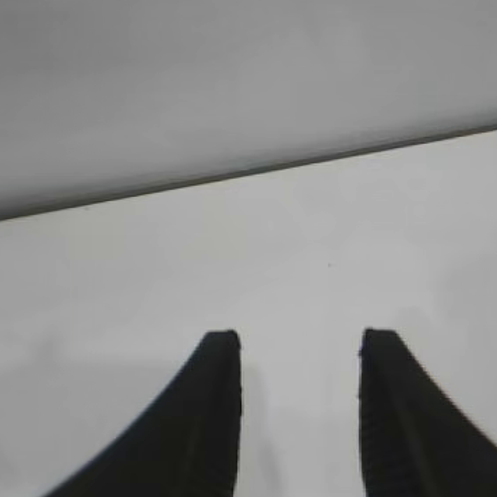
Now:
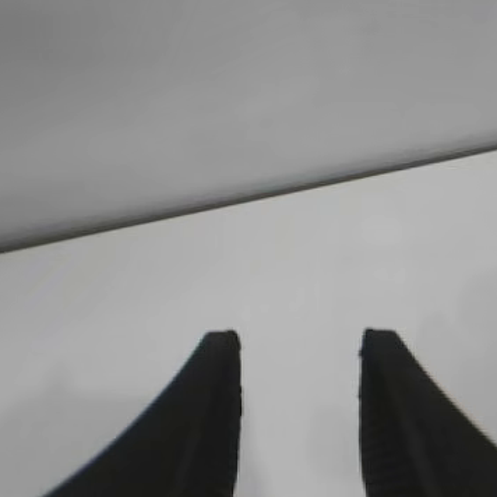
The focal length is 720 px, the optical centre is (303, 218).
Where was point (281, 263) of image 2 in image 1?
[276, 244]
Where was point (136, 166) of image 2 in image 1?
[118, 134]
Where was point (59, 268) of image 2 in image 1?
[32, 245]
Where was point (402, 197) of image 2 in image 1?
[409, 175]
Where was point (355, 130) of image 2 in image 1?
[360, 100]
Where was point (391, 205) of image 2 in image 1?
[397, 184]
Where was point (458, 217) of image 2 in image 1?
[469, 197]
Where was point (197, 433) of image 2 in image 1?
on the gripper
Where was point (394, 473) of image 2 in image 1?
on the gripper
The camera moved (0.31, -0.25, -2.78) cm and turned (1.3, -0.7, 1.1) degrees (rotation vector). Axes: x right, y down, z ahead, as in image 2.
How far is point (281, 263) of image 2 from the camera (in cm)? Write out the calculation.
Same point in image 1: (276, 244)
Lens distortion: small
Without the rotation = (276, 244) rotated by (-1.3, 0.7, -1.1) degrees = (285, 261)
Shift in x = 285 - 281 = 4 px, too small to triangulate
Estimated depth ≈ 32.9 cm
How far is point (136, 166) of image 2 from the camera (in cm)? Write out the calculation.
Same point in image 1: (118, 134)
Lens distortion: small
Without the rotation = (118, 134) rotated by (-1.3, 0.7, -1.1) degrees = (126, 154)
Shift in y = 154 - 166 = -12 px
Pixels from centre = 154 - 218 = -64 px
Depth = (focal length × move down - pixels from centre × move ahead) / shift = (720 × (-0.25) - (-64) × (-2.78)) / (-12) = (-180 - 177.92) / (-12) = -357.92 / (-12) = 29.8 cm
